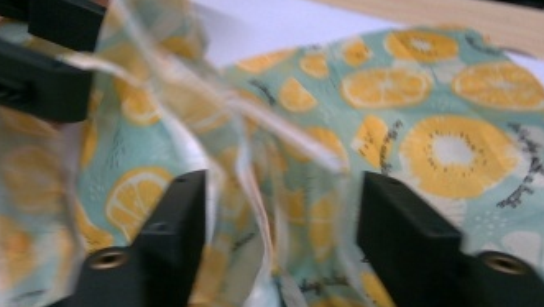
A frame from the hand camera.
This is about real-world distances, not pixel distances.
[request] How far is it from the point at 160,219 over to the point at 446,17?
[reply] 29.9 cm
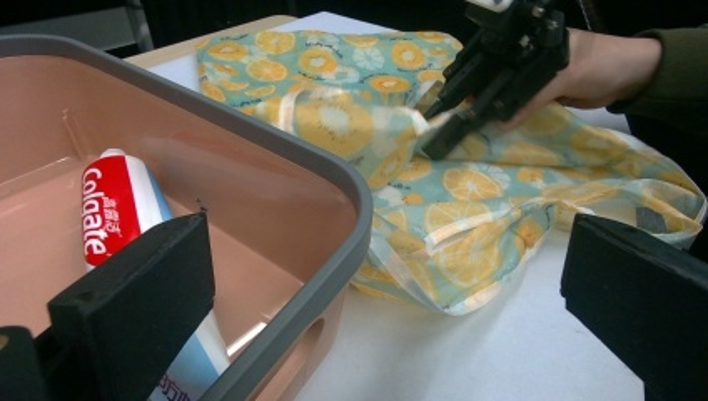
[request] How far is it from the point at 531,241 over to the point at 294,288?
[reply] 16.0 cm
